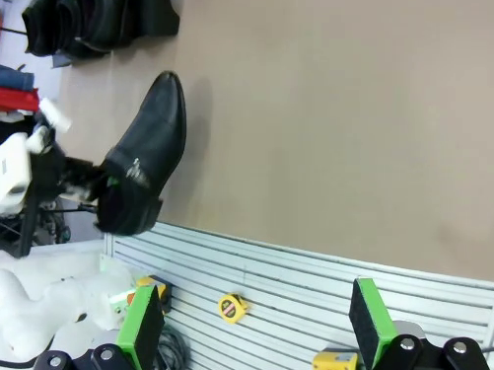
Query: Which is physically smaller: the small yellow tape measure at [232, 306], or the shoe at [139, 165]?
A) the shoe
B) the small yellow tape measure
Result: B)
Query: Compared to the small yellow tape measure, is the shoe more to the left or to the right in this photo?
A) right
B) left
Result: B)
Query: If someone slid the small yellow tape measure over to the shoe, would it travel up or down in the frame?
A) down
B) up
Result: B)
